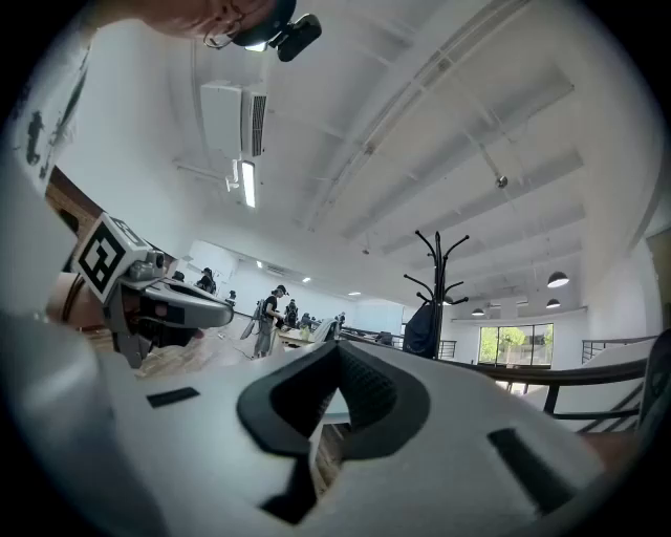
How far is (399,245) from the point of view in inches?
188.09

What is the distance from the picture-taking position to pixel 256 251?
409.8 centimetres

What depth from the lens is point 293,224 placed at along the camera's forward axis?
4.545 metres

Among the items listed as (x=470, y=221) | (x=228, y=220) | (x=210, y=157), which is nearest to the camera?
(x=210, y=157)

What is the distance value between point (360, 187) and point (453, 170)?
1779 mm

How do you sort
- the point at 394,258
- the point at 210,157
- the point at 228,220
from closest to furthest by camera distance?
the point at 210,157 < the point at 228,220 < the point at 394,258

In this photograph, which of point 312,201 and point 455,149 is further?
point 312,201

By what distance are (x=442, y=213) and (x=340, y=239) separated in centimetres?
299.3

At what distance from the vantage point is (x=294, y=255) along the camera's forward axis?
14.702 feet

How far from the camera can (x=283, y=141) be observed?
221.2 cm

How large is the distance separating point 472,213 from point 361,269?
11.436 feet

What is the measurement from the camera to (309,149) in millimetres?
2334

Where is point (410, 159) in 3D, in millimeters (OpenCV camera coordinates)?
(1242, -1746, 2221)

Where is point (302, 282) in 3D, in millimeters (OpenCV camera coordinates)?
(-1390, 751, 6454)

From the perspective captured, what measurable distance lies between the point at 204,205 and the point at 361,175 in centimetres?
428.6

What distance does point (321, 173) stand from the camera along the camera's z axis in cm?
277.3

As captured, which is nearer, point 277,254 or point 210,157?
point 210,157

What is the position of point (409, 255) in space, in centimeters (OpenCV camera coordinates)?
(249.7, -31.2, 510.2)

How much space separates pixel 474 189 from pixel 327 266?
4.129 meters

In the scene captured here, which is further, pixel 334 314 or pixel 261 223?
pixel 334 314

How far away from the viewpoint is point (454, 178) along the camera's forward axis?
7.421 feet

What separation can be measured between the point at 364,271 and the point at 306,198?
292.8cm

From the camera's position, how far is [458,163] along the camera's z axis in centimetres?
187.5
